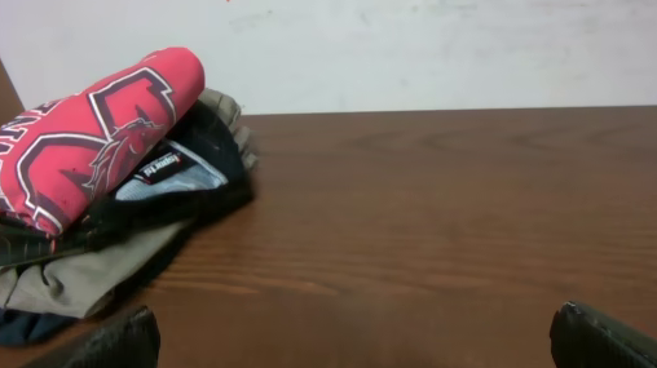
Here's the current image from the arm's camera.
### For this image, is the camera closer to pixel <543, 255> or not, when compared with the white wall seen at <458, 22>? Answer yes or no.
Yes.

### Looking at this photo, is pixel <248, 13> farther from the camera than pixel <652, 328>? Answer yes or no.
Yes.

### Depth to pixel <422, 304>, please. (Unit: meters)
Depth: 0.306 m.

